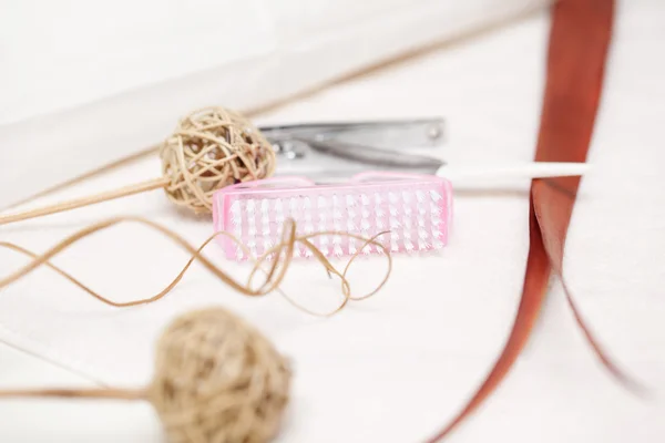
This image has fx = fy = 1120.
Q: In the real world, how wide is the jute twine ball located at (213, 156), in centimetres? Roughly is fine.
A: 3 cm
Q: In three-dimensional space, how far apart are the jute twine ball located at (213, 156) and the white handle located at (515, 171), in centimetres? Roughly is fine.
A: 10 cm
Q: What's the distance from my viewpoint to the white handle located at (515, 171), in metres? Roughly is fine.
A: 0.36 m
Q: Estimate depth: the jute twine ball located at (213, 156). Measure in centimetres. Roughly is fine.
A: 35 cm
